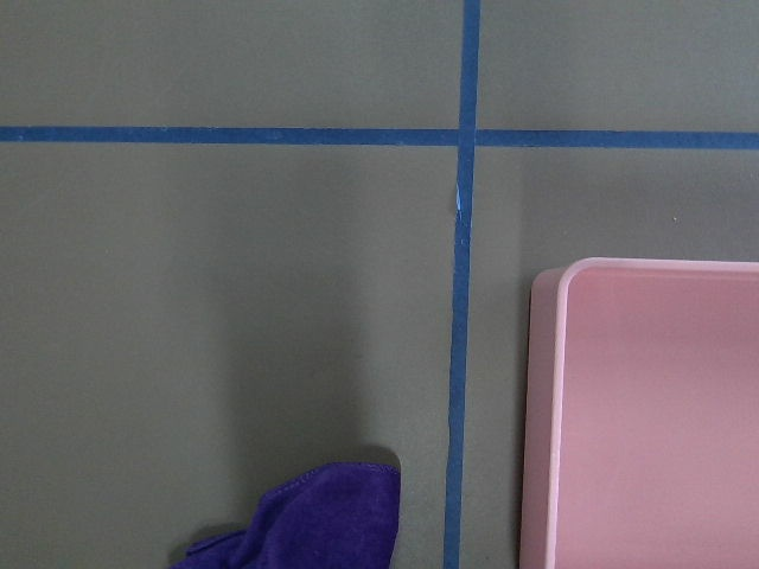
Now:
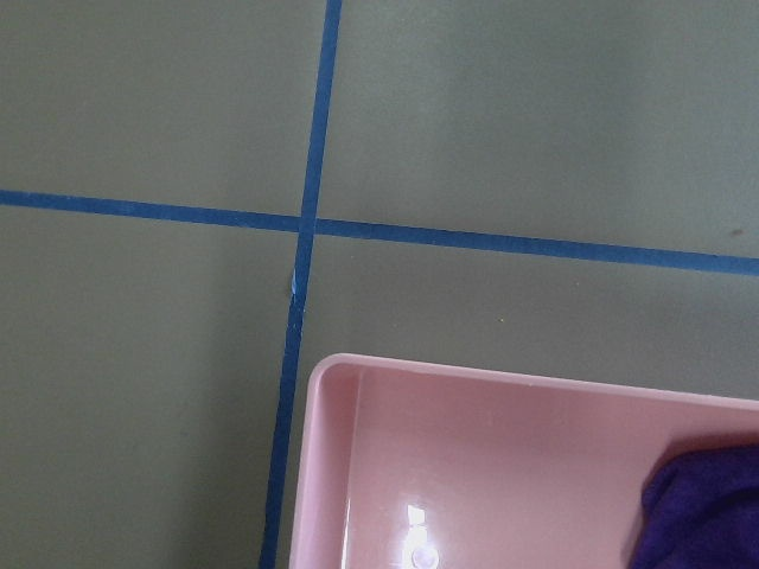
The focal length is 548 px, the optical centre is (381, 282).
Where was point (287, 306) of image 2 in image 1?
[453, 223]
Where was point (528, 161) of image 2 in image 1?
[696, 51]
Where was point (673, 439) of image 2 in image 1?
out of view
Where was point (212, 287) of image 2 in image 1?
[373, 210]
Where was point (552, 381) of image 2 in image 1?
out of view
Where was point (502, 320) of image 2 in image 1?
[675, 219]
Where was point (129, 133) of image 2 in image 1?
[265, 53]
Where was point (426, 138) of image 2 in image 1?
[587, 33]
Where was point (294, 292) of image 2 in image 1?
[459, 208]
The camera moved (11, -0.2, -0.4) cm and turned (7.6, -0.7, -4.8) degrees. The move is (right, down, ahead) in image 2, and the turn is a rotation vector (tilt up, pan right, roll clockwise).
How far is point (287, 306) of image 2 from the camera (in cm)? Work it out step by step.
Match in image 1: (453, 223)
Lens distortion: small
Without the rotation = (453, 223) rotated by (-7.6, 0.7, 4.8) degrees = (461, 302)
Disparity in x = 461 - 287 = 174 px
Pixels from centre = 461 - 381 = 80 px
Depth = (focal length * move right - pixels from centre * move ahead) / disparity = (548 * 11 - 80 * (-0.4)) / 174 = (6028 - (-32)) / 174 = 6060 / 174 = 34.8 cm
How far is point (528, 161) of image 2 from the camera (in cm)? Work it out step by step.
Match in image 1: (696, 51)
Lens distortion: small
Without the rotation = (696, 51) rotated by (-7.6, 0.7, 4.8) degrees = (706, 157)
Disparity in x = 706 - 528 = 178 px
Pixels from centre = 706 - 381 = 325 px
Depth = (focal length * move right - pixels from centre * move ahead) / disparity = (548 * 11 - 325 * (-0.4)) / 178 = (6028 - (-130)) / 178 = 6158 / 178 = 34.6 cm
